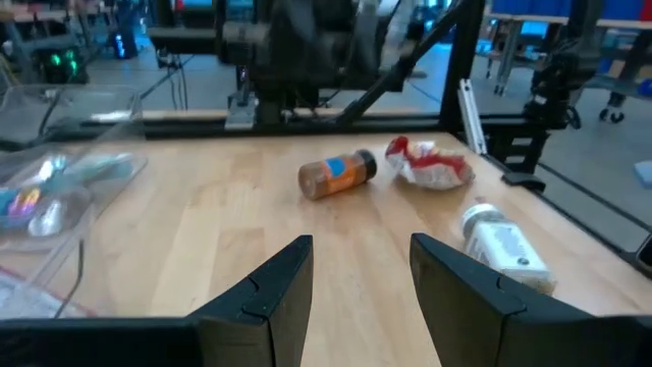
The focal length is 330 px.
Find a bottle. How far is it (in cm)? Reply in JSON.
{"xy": [331, 174], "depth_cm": 41.3}
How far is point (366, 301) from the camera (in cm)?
28.4
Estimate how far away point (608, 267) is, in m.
0.332
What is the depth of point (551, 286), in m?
0.258
